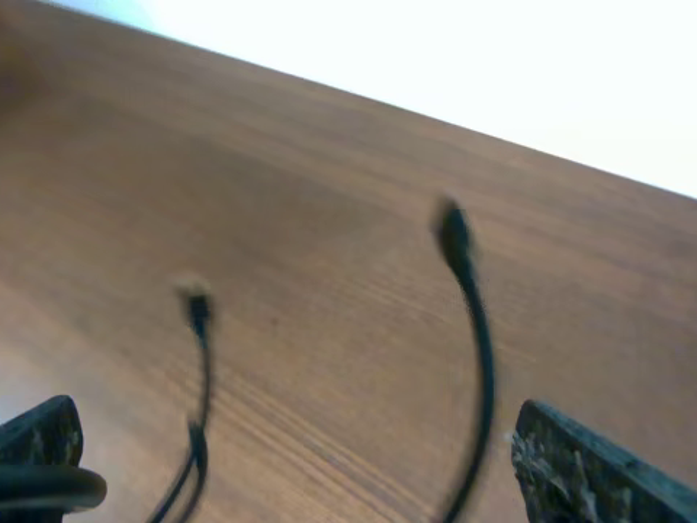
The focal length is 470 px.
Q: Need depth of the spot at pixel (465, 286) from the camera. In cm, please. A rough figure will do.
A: 47 centimetres
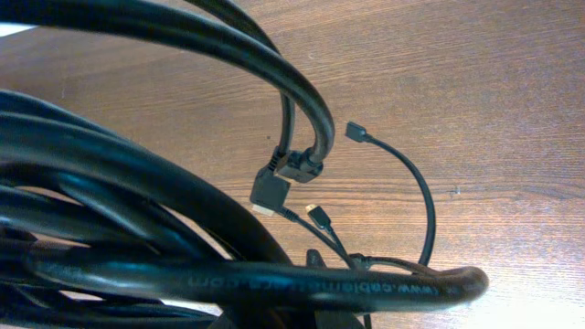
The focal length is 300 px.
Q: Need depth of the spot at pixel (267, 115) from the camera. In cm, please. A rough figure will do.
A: 45 centimetres
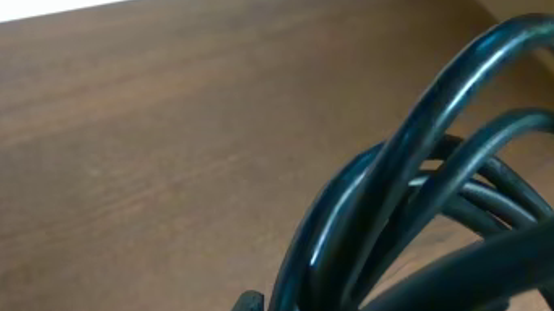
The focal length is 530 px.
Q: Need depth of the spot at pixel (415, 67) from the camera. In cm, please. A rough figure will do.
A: 71 centimetres
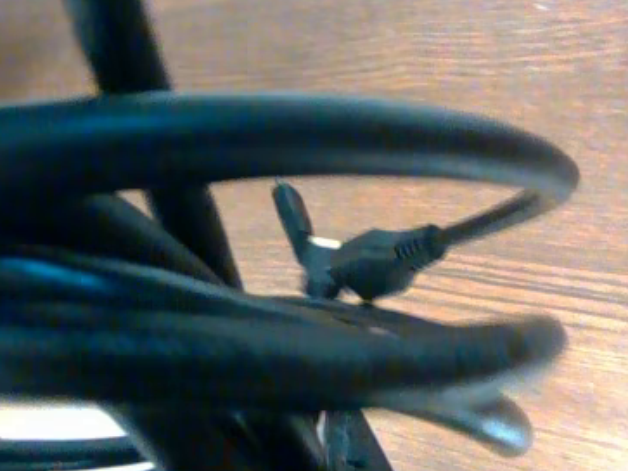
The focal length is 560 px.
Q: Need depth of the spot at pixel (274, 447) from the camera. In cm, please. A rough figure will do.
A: 7 centimetres
